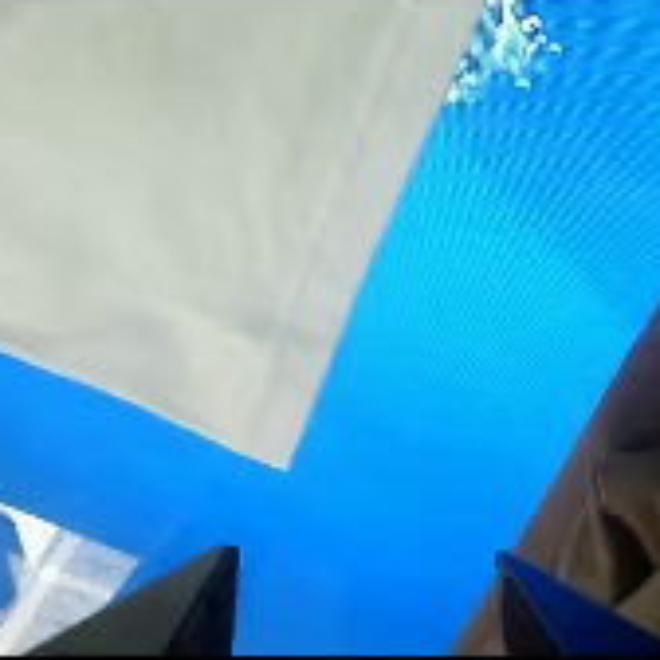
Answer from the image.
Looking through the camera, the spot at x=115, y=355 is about 12 inches away.
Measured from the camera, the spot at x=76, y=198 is 11 inches away.
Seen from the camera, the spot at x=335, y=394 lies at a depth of 12 inches.
